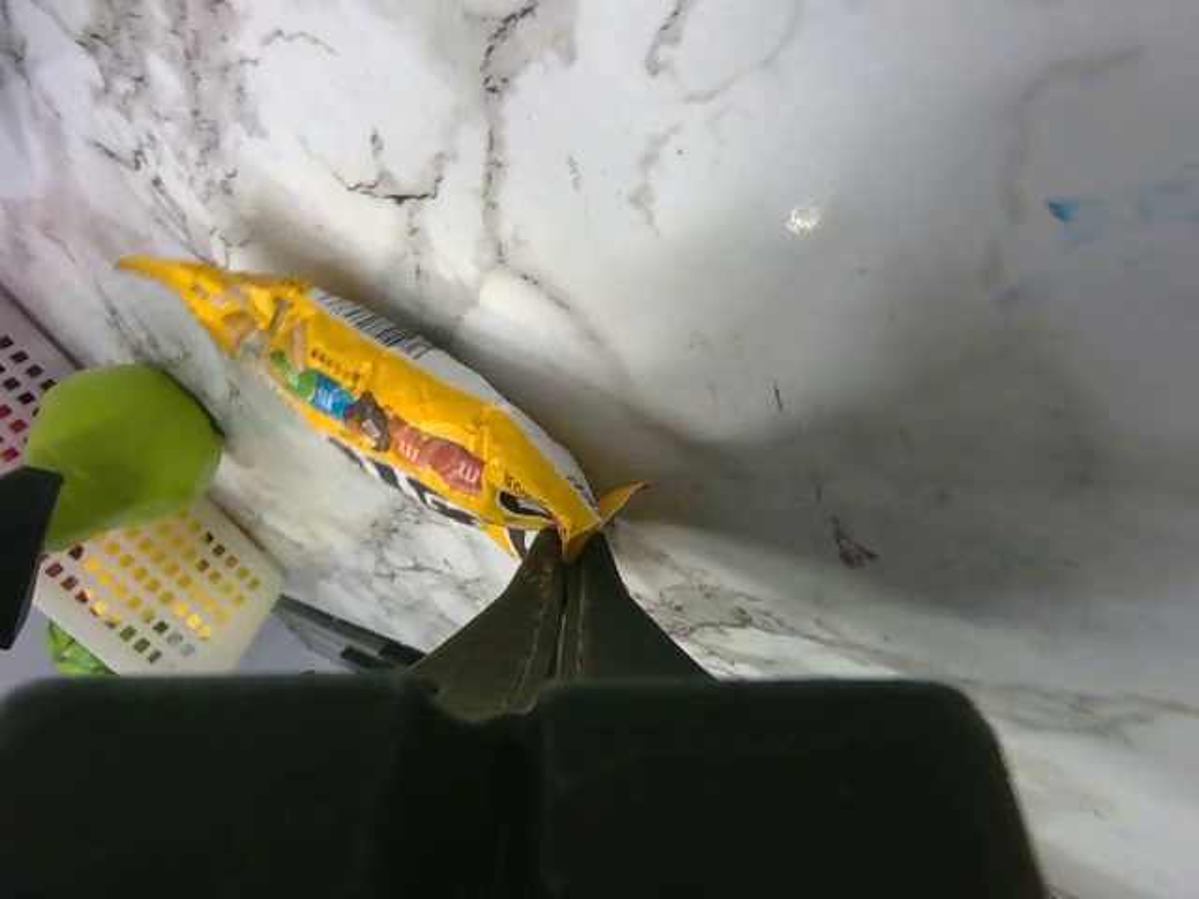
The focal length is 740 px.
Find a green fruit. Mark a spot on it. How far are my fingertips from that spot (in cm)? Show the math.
Where the fingertips would meet: pixel (574, 550), depth: about 14.9 cm
Green fruit: pixel (132, 441), depth: about 30.2 cm
Forward = object depth - fingertip depth = 30.2 - 14.9 = 15.3 cm
Right of the fingertips: about -19.0 cm
Down from the fingertips: about -2.5 cm
Straight-line distance = sqrt(forward^2 + right^2 + down^2) = sqrt(15.3^2 + (-19.0)^2 + (-2.5)^2) = 24.5 cm
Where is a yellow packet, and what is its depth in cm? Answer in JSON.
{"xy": [398, 403], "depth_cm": 14.2}
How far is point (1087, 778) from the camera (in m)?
0.121
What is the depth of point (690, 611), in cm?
16.9
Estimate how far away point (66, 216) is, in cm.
25.8
